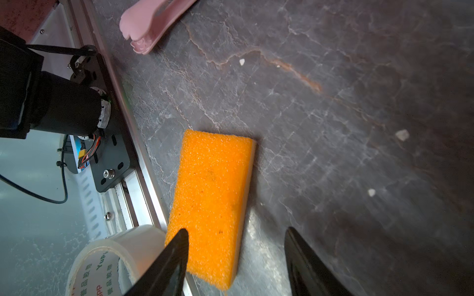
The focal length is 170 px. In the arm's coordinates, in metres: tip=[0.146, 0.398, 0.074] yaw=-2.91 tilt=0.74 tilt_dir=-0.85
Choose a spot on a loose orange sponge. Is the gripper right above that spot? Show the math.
Loose orange sponge: pixel (212, 200)
Where the gripper would land: (258, 215)
Gap right in the image ≈ -0.035 m
Gap up in the image ≈ 0.012 m
Image right, in the arm's axes = (cos(yaw), sin(yaw)) = (cos(-2.91), sin(-2.91)) = (-0.973, -0.230)
Image up, in the arm's axes = (-sin(yaw), cos(yaw)) = (0.230, -0.973)
Move = gap right * image right + gap up * image up = -0.035 * (-0.973, -0.230) + 0.012 * (0.230, -0.973) = (0.037, -0.004) m
New position = tip + move = (0.146, 0.398) + (0.037, -0.004) = (0.183, 0.394) m
Length of the move = sqrt(0.037^2 + (-0.004)^2) = 0.037 m
Lined up (within 0.02 m)? 0.037 >= 0.02, so no
